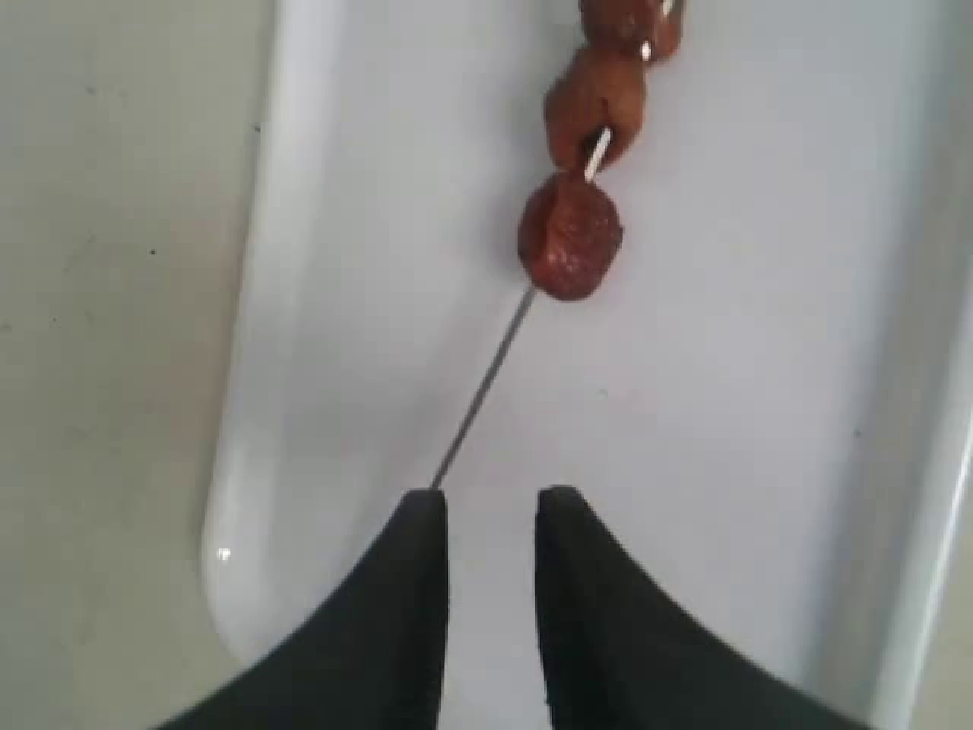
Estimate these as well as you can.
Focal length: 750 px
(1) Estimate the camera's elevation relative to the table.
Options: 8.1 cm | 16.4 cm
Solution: 16.4 cm
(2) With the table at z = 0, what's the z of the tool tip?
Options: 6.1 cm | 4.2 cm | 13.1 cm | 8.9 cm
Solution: 6.1 cm
